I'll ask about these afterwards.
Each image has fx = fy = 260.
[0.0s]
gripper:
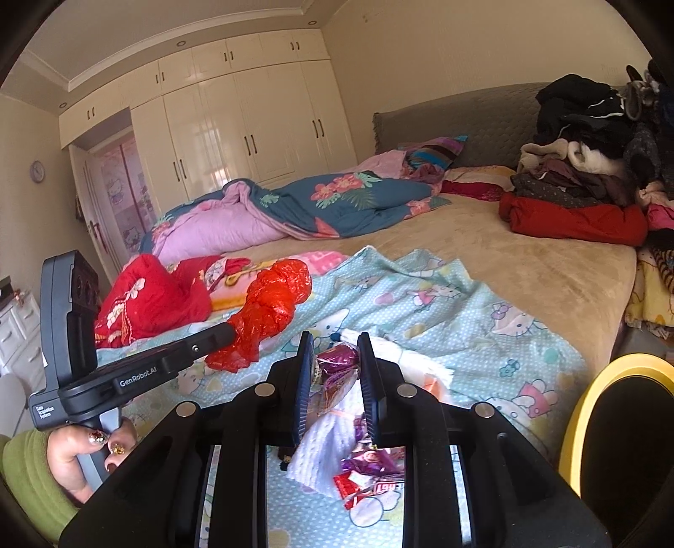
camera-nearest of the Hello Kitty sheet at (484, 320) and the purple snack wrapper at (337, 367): The purple snack wrapper
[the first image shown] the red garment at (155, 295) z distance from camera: 0.537 m
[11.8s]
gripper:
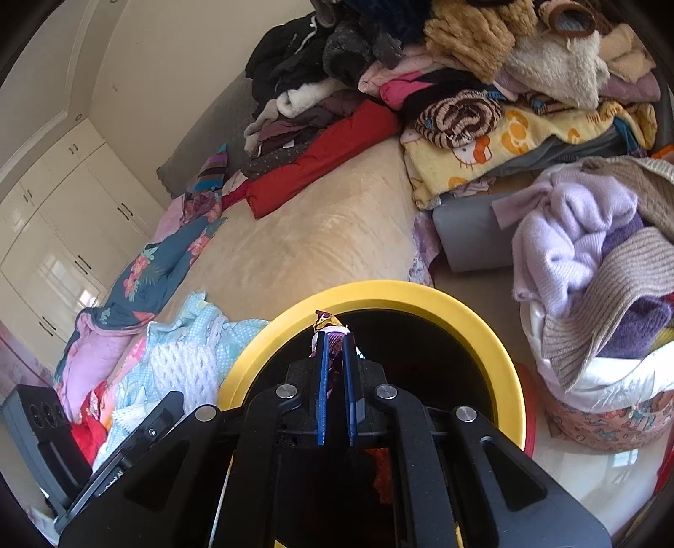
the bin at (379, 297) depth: 0.226 m
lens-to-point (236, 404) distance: 0.224 m
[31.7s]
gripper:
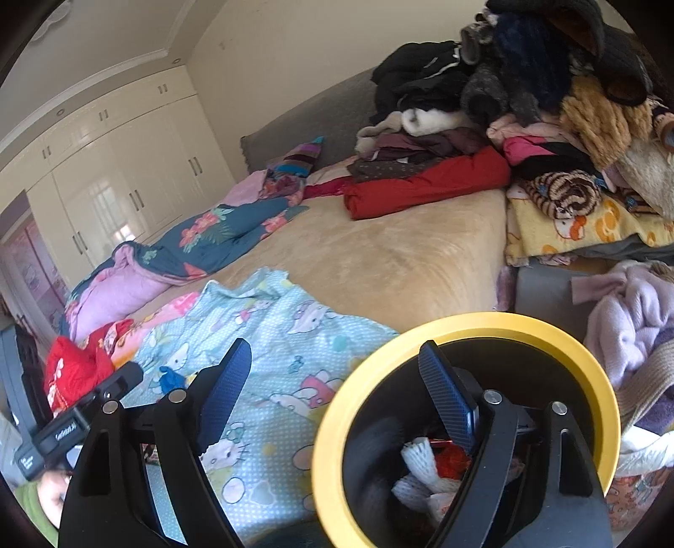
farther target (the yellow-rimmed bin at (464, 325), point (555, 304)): Point (555, 304)
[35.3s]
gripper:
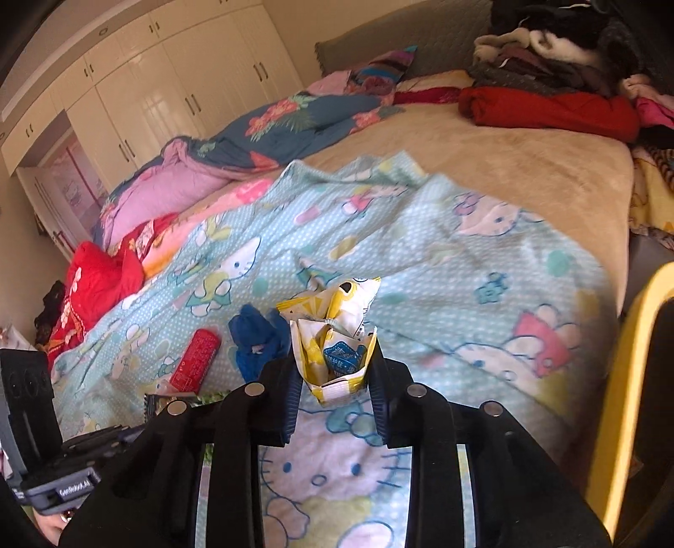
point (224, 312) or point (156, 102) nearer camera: Point (224, 312)
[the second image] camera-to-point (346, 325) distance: 0.255 m
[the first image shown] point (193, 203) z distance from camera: 1.140 m
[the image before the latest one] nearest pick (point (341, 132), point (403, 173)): Point (403, 173)
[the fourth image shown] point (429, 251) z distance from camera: 0.214 m
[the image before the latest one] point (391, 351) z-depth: 0.246 m
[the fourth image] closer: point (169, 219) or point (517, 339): Point (517, 339)
